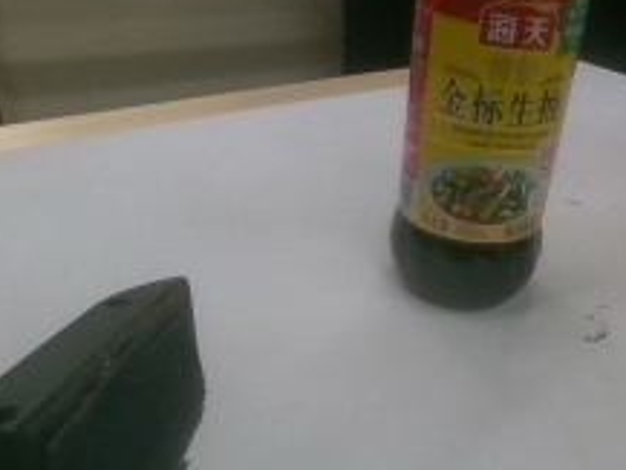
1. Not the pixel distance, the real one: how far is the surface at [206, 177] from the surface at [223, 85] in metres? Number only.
1.51
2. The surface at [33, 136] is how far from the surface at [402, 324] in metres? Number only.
0.32
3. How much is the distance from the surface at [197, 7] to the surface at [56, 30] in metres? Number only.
0.35
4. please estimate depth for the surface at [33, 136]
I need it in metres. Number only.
0.46
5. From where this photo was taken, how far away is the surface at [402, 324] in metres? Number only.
0.25
